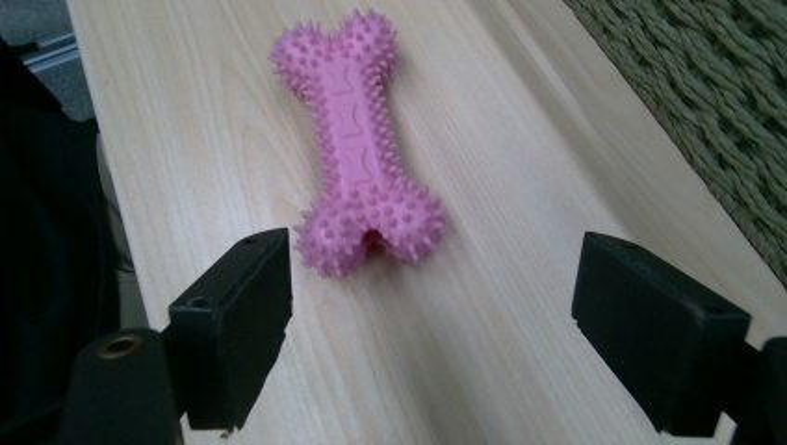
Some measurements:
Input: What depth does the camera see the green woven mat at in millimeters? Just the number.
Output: 151
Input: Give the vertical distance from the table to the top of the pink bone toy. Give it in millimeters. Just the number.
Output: 30
